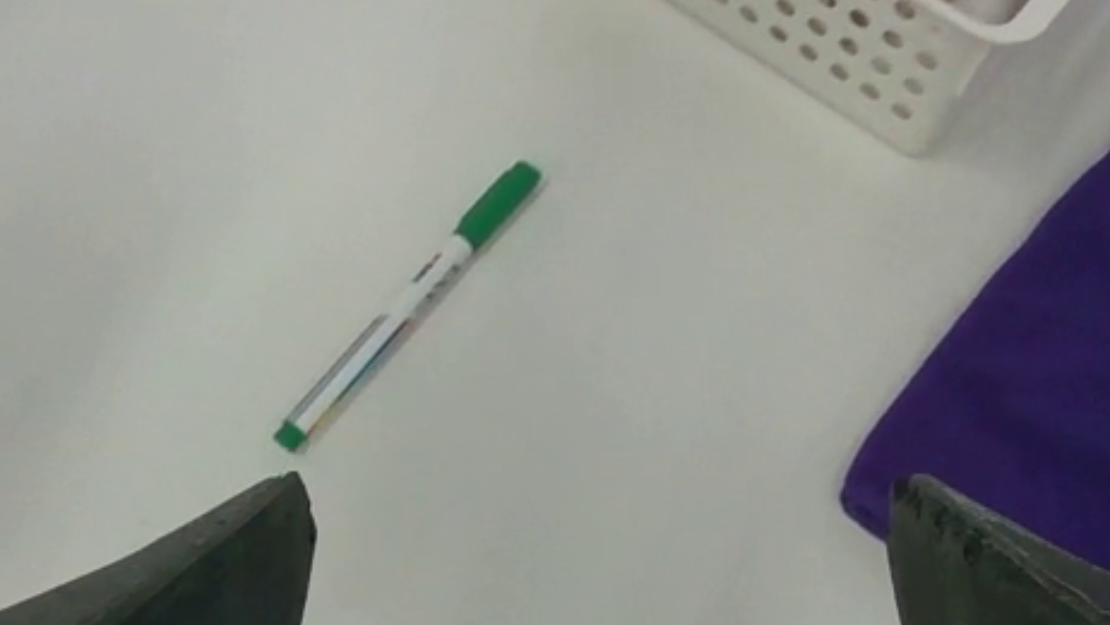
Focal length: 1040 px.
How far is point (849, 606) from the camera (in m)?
0.346
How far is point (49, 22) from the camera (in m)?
0.425
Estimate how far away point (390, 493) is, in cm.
35.2
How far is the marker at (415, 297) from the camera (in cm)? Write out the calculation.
Real size: about 14.1 cm
Edges: (284, 447), (531, 166)
Size in pixels = sqrt((531 - 284)^2 + (447 - 166)^2) = 374 px
Depth = focal length * real size / size in pixels = 1040 * 14.1 / 374 = 39.2 cm
